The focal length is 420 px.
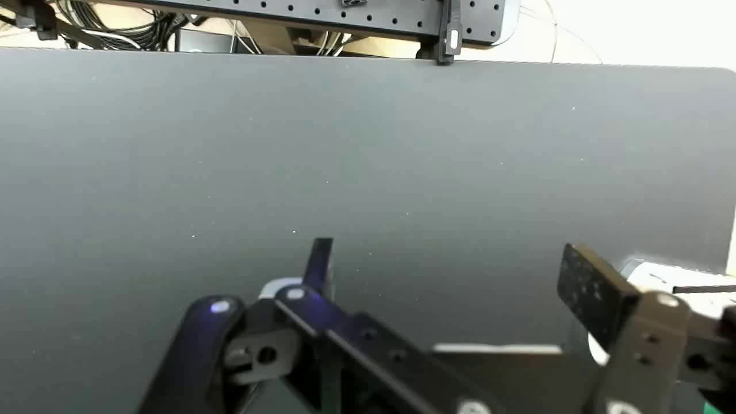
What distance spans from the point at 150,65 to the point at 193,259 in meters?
0.23

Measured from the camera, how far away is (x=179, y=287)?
52.2 centimetres

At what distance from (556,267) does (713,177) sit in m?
0.25

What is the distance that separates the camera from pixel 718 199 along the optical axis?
58.9 centimetres

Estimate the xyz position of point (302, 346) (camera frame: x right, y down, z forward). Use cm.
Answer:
(-1.8, 3.6, 11.2)

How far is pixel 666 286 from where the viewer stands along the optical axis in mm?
565

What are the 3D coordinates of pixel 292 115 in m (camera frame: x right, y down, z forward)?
(-0.094, -0.113, 0.506)

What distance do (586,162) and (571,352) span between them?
0.27 meters

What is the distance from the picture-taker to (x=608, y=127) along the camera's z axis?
553mm

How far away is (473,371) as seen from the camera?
9.0 cm

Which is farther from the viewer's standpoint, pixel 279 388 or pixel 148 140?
pixel 279 388

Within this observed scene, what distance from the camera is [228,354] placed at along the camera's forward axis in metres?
0.09

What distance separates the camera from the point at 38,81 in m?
0.47

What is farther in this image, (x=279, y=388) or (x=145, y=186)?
(x=279, y=388)

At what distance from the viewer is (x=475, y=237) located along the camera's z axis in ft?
1.83

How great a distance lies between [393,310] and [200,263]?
0.25m

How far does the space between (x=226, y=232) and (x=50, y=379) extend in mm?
286

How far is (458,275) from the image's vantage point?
56.3 cm

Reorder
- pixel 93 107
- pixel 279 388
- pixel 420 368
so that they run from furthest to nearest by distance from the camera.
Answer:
pixel 279 388 > pixel 93 107 > pixel 420 368

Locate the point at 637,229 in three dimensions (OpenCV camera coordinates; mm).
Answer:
(369, 28, 582)

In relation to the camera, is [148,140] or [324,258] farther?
[148,140]

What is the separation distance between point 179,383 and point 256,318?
0.03 metres

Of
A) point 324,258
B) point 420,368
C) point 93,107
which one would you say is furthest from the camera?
point 93,107
